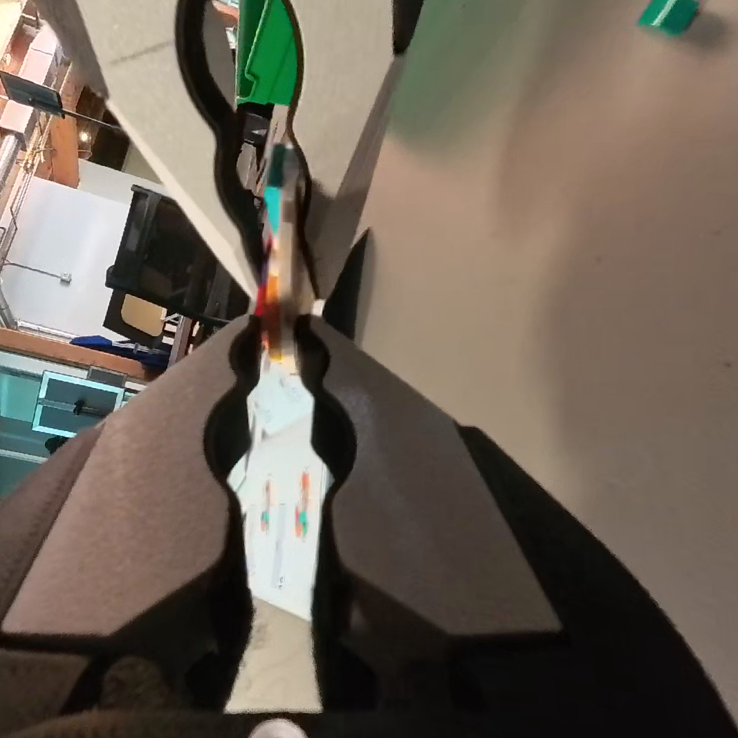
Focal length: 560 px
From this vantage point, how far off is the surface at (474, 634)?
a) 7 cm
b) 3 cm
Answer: a) 7 cm
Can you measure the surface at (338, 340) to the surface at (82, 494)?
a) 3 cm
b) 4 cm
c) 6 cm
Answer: c) 6 cm
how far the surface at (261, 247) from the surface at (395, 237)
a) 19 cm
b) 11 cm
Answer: a) 19 cm
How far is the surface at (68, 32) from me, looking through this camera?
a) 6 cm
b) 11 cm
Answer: b) 11 cm
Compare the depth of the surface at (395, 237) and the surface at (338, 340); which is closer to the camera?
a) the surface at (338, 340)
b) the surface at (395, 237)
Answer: a) the surface at (338, 340)
